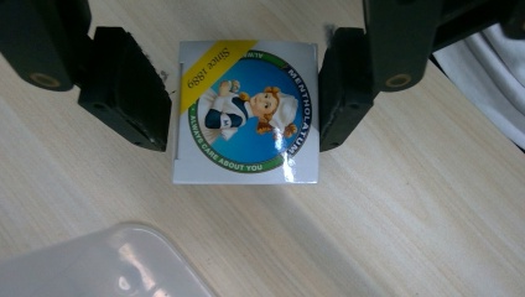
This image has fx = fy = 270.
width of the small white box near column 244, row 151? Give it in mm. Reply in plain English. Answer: Best guess: 39 mm.
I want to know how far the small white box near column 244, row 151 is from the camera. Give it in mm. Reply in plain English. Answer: It's 70 mm away.
